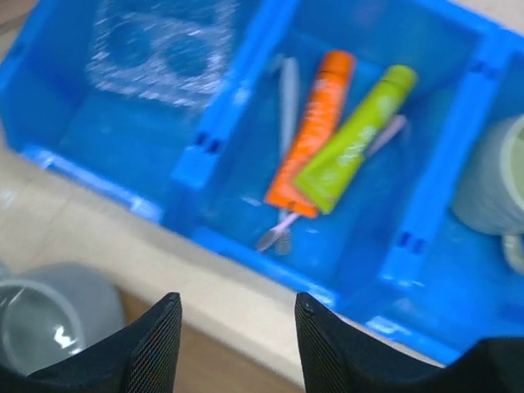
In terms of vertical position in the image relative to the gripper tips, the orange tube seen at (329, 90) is further up.
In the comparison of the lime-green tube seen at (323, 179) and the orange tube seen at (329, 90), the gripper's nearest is the lime-green tube.
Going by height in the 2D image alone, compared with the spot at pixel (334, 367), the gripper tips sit higher.
